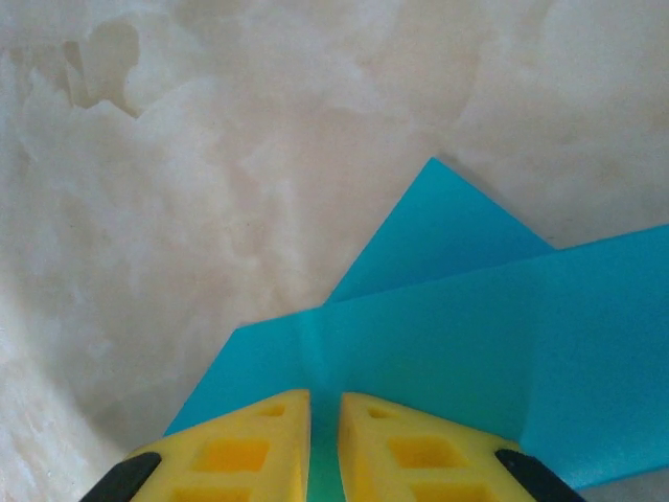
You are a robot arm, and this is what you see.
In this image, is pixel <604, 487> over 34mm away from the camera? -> Yes.
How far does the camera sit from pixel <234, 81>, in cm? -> 10.2cm.
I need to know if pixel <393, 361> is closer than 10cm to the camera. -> Yes.
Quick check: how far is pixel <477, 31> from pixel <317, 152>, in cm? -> 3.9cm.
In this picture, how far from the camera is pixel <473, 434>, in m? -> 0.070m.
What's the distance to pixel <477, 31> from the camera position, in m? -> 0.074m.
